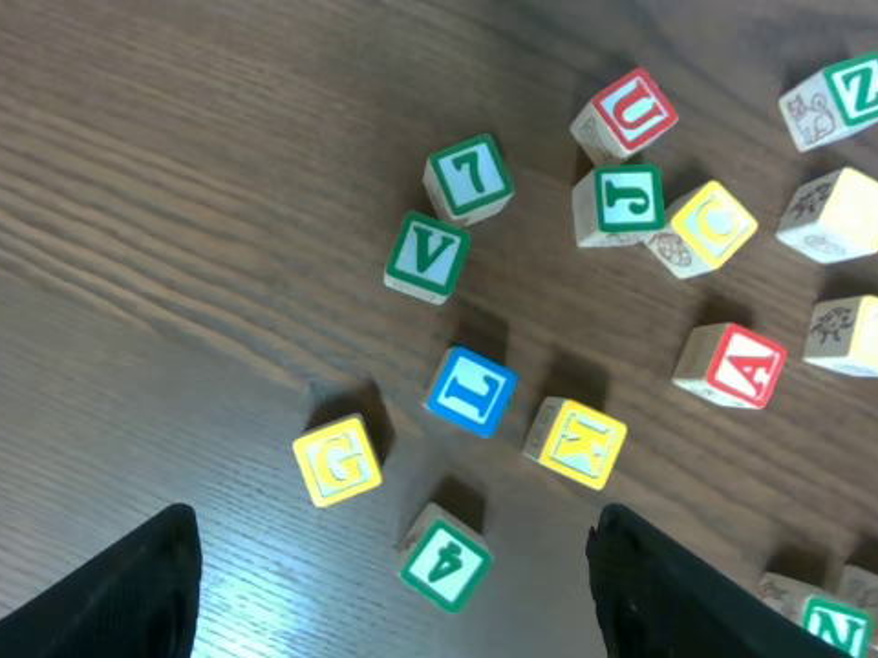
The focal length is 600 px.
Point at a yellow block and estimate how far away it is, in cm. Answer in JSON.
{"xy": [335, 450], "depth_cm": 24.8}
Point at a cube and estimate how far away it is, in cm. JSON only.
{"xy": [575, 439], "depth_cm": 25.1}
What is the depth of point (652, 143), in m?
0.294
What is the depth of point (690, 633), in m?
0.065
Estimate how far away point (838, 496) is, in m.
0.283
